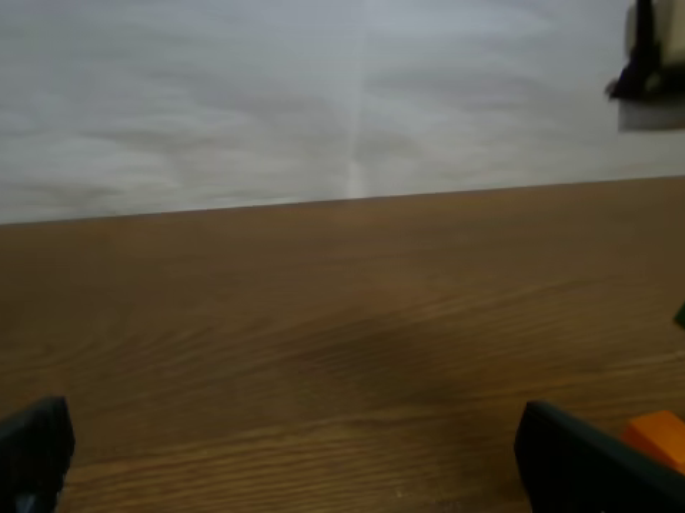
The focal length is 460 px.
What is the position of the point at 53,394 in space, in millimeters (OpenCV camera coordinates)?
(-211, 101, 315)

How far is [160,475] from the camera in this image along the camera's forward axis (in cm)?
26.9

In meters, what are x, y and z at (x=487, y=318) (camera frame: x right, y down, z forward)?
(0.133, 0.058, 0.448)

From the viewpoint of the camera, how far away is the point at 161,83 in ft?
1.757

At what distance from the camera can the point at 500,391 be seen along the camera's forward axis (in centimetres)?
36.3

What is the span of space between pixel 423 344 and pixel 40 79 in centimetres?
50.4

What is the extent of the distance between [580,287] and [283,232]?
33.2cm

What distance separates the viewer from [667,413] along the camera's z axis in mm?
257

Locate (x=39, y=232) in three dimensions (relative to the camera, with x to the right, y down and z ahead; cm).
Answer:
(-37.2, -2.9, 52.6)

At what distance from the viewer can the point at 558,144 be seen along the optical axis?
30.40 inches

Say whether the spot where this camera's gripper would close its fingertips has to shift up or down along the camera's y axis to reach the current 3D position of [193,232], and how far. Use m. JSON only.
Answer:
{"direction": "up", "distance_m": 0.065}

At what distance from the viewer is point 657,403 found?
14.42 inches

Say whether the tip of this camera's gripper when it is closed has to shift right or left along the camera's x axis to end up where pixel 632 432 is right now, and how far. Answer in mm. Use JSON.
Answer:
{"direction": "right", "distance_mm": 158}

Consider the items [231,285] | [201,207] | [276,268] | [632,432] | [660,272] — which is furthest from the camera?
[201,207]

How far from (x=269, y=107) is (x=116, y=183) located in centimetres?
22.2

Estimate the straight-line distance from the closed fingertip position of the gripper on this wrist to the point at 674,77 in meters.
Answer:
0.218

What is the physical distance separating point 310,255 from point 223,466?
285 millimetres

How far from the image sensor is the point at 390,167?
694mm

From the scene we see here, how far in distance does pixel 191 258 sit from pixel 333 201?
24.7cm

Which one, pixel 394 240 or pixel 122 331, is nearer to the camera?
pixel 122 331

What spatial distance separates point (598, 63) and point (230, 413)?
72.5 cm

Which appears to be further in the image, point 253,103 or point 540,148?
point 540,148

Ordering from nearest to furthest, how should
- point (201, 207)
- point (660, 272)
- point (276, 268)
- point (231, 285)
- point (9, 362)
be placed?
point (9, 362)
point (231, 285)
point (276, 268)
point (660, 272)
point (201, 207)

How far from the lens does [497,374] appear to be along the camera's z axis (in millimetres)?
381

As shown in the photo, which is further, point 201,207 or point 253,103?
point 201,207

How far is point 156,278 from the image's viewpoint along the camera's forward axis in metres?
0.460

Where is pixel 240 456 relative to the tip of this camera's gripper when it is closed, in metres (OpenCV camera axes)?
(-0.054, 0.092, 0.192)
